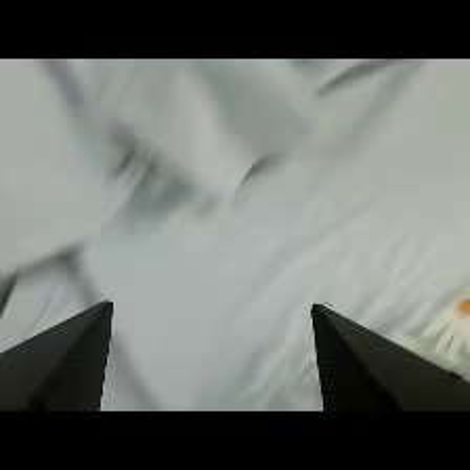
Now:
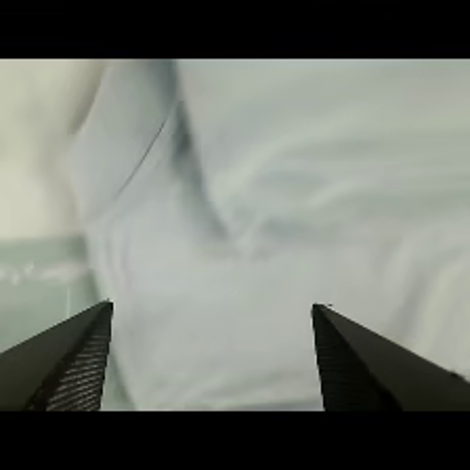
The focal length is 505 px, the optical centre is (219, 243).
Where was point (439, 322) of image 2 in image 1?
[247, 367]
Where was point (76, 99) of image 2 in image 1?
out of view
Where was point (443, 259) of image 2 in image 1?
[205, 320]
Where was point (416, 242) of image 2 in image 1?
[168, 316]
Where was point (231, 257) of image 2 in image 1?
hidden
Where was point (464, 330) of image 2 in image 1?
[279, 365]
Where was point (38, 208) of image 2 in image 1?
out of view
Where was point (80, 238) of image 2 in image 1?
out of view
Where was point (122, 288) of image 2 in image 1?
out of view
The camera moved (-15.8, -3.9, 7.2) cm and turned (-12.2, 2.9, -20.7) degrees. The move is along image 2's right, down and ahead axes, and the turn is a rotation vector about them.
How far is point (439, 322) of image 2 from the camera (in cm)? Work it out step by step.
Match in image 1: (247, 367)
Lens distortion: small
Corrected for the turn = (247, 367) rotated by (12.2, -2.9, 20.7) degrees = (196, 257)
Disparity in x = 196 − 439 = -243 px
Pixels from centre = 196 − 219 = -23 px
Depth = (focal length × move right − pixels from centre × move ahead) / disparity = (505 × (-15.8) − (-23) × 7.2) / (-243) = (-7979 − (-165.6)) / (-243) = -7813.4 / (-243) = 32.2 cm
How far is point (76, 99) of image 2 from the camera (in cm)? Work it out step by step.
Match in image 1: out of view, so can't triangulate
Estimated depth ≈ 17.7 cm
